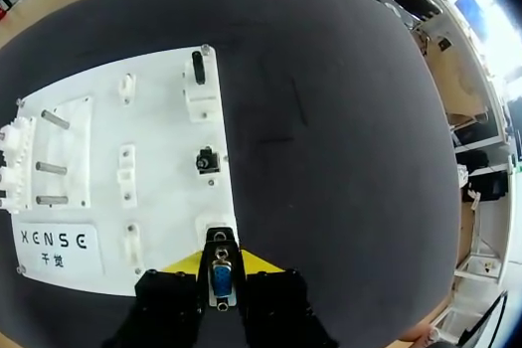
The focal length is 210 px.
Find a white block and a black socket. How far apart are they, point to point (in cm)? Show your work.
White block: pixel (204, 101), depth ≈ 17.3 cm
Black socket: pixel (208, 160), depth ≈ 16.4 cm
Gap in the image plane ≈ 5.2 cm
Depth gap = 17.3 - 16.4 = 0.9 cm
Straight-line distance = √(gap in the image plane² + depth gap²) = √(5.2² + 0.9²) = 5.3 cm
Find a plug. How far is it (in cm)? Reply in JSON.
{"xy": [221, 286], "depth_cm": 9.4}
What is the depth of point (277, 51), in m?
0.213
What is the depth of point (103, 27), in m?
0.202
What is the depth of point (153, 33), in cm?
20.5
